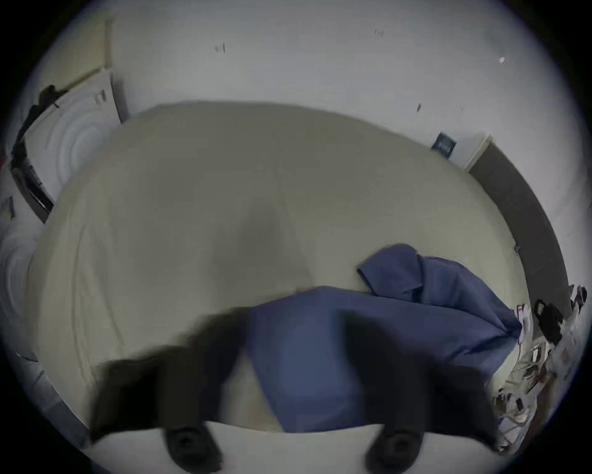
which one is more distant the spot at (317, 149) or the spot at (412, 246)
the spot at (317, 149)
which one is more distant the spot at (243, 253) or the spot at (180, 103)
the spot at (180, 103)
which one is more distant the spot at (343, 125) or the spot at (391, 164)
the spot at (343, 125)
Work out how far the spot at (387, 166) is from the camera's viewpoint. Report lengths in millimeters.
427 millimetres
